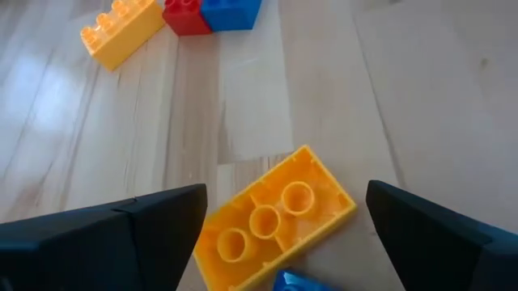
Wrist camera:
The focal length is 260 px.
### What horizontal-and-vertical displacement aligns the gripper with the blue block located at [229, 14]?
3.1 centimetres left and 7.9 centimetres up.

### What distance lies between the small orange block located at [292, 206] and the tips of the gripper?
0.6 centimetres.

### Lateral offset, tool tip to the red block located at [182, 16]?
6.5 centimetres left.

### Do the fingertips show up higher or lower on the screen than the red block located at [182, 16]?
Lower.

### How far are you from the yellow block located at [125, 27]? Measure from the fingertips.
17.7 centimetres.

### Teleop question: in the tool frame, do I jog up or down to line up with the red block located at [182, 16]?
Up.

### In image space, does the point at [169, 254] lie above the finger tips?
No.

